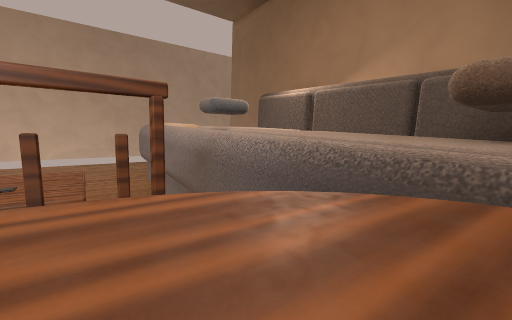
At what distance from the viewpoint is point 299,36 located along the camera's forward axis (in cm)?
313.7

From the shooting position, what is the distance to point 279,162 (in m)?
0.72

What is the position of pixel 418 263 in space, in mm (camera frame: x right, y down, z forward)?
(97, 62, 144)

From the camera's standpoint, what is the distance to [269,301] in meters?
0.11

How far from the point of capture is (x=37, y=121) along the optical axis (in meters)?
4.61

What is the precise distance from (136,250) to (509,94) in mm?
1211

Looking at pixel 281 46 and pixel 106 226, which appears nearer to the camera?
pixel 106 226

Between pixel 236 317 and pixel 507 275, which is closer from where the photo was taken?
pixel 236 317

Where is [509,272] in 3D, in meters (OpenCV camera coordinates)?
(0.146, 0.065, 0.138)

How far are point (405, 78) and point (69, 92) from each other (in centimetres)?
577.8

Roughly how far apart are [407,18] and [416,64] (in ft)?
1.39

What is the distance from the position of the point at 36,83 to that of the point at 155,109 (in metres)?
0.24

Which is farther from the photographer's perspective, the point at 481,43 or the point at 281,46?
the point at 281,46

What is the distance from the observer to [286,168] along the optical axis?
691 millimetres

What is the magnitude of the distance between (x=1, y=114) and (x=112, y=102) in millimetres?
1772

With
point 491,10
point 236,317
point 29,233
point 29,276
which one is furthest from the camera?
point 491,10

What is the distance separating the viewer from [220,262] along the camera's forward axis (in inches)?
5.40

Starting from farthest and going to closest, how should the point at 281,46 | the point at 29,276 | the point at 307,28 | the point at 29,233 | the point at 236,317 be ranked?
1. the point at 281,46
2. the point at 307,28
3. the point at 29,233
4. the point at 29,276
5. the point at 236,317

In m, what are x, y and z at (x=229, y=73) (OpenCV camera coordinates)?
(-0.749, -2.444, 6.788)

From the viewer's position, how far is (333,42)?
2.72m

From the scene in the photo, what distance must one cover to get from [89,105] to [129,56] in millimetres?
1373

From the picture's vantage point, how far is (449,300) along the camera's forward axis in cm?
11.4

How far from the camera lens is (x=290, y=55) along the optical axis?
3.29 meters
